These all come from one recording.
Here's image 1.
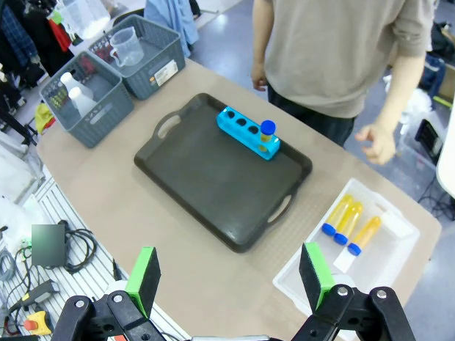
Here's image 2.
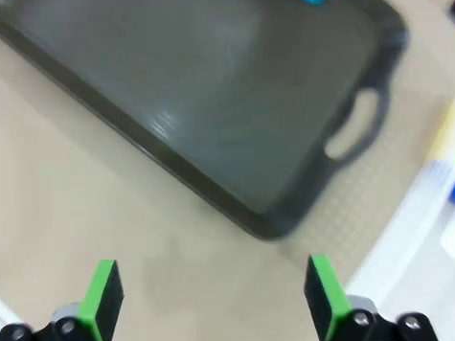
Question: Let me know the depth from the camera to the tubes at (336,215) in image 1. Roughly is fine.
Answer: about 57 cm

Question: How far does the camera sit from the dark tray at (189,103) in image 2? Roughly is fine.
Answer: about 31 cm

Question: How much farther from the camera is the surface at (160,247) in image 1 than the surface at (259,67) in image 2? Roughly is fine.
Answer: 29 cm

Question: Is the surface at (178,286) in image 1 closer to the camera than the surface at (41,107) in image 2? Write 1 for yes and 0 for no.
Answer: 0

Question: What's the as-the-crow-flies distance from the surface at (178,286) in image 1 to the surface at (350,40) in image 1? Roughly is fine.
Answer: about 68 cm

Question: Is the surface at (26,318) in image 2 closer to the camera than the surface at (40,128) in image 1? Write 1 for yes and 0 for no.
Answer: 1

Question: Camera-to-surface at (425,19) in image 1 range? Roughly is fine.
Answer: about 38 cm

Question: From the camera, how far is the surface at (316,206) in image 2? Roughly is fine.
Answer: about 33 cm

